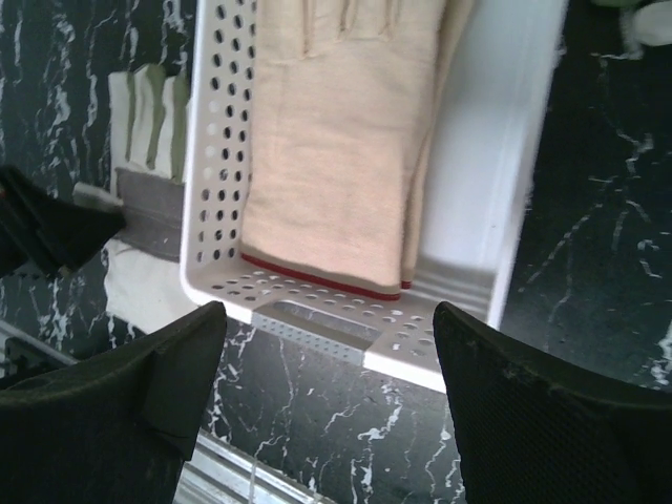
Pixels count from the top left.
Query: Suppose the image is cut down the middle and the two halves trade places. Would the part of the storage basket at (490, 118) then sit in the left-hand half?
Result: yes
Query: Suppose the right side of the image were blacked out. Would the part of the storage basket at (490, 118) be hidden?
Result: yes
